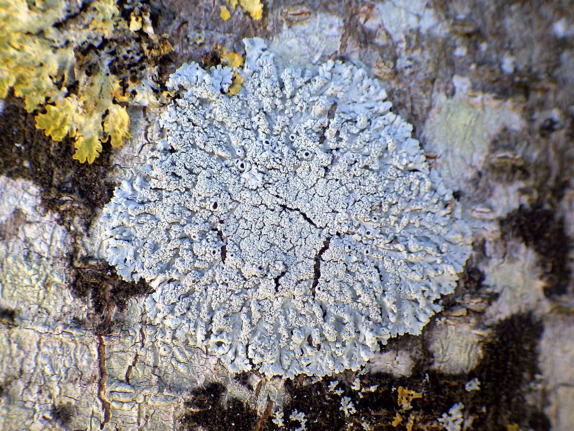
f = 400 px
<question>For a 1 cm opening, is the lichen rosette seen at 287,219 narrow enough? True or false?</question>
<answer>false</answer>
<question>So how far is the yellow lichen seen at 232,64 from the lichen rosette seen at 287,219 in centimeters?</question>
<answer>Roughly 1 cm in a straight line.</answer>
